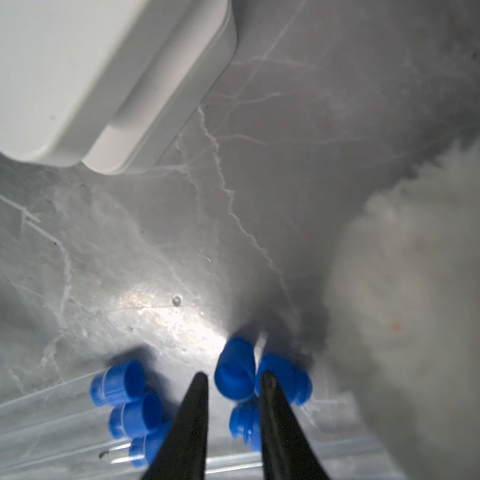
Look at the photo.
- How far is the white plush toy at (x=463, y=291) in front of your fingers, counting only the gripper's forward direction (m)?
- 0.018 metres
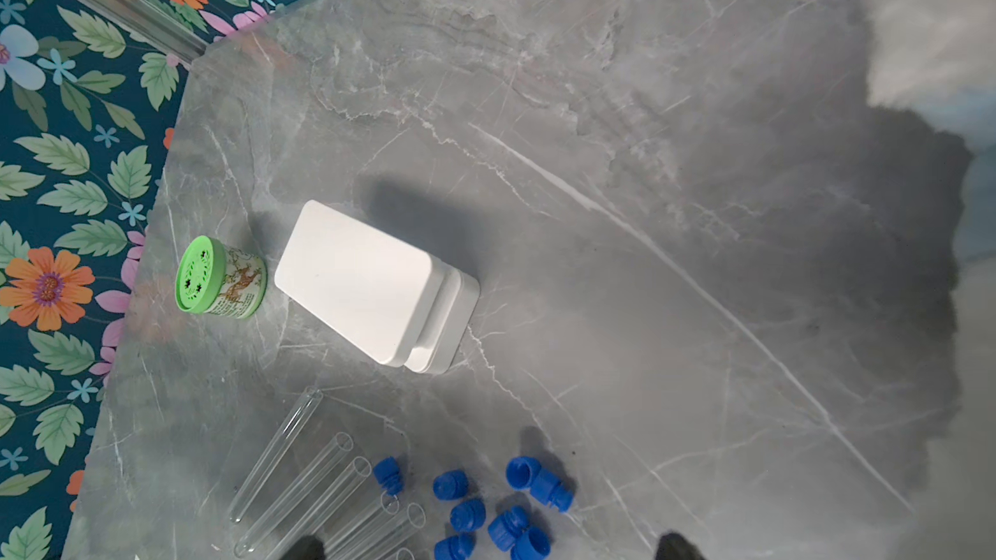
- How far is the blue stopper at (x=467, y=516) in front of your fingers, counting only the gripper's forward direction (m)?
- 0.106 metres
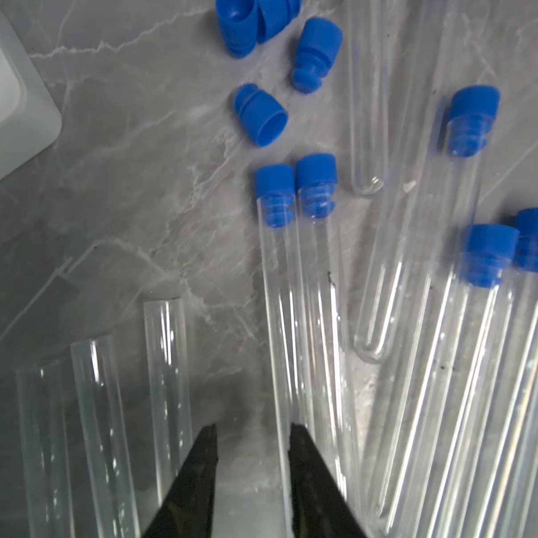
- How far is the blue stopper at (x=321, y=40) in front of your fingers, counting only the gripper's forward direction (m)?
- 0.075 metres
